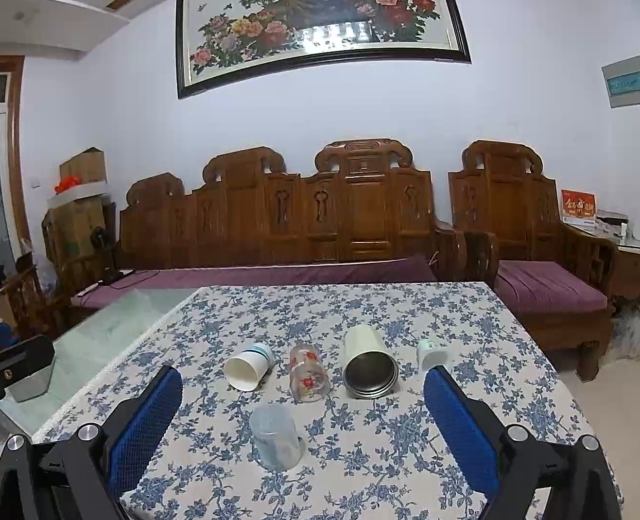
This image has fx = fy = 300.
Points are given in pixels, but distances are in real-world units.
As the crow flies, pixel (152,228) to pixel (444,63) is 83.7 inches.
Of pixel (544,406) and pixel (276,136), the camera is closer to pixel (544,406).
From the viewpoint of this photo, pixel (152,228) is 72.0 inches away.
